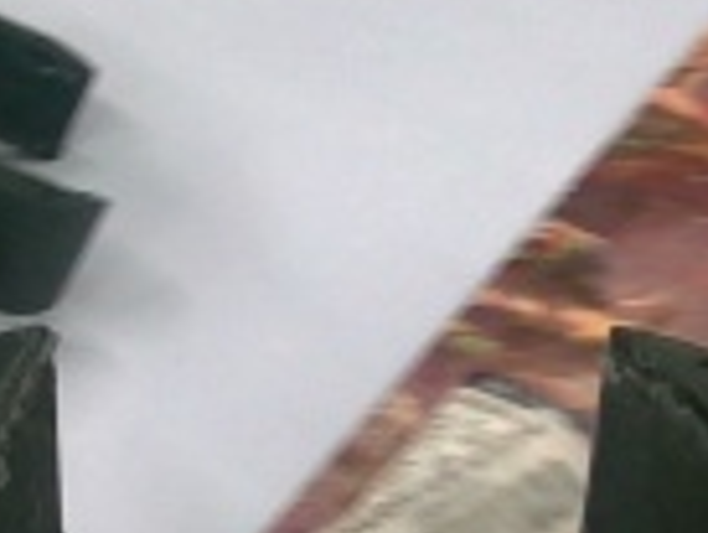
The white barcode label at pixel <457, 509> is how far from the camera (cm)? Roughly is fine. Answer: Approximately 16 cm.
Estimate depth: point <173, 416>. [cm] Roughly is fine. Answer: Approximately 18 cm.
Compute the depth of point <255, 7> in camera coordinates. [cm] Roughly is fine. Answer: Approximately 27 cm.
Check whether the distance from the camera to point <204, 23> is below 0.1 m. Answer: No.
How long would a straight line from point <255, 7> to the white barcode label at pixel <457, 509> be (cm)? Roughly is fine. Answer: Approximately 15 cm.
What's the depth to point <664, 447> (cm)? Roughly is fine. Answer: Approximately 9 cm.
